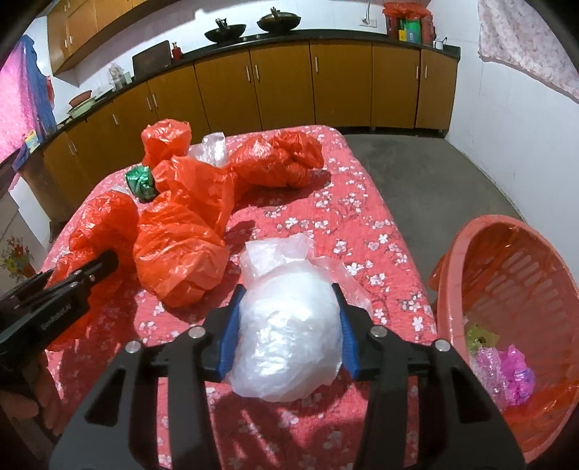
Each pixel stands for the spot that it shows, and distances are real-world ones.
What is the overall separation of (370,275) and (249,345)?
0.101 meters

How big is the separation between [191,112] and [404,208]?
144.4 centimetres

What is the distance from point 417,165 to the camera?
113.5cm

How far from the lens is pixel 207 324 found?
0.083 m

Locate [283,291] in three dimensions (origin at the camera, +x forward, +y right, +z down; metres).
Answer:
(0.102, -0.002, 0.025)

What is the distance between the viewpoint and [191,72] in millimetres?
1049

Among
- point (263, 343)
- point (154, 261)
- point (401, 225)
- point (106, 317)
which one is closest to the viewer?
point (263, 343)

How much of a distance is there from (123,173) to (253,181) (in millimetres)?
365

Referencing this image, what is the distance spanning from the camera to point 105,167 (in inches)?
56.42

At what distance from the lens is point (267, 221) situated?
0.659 feet

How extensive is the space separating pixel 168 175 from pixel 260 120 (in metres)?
1.437

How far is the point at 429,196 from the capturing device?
3.082ft

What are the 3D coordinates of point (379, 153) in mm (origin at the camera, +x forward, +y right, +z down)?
(1247, 572, -521)

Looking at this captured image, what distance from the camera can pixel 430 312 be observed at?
4.91 inches

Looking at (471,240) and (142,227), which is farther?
(471,240)

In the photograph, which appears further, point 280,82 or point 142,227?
point 280,82

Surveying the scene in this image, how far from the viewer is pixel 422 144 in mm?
1327
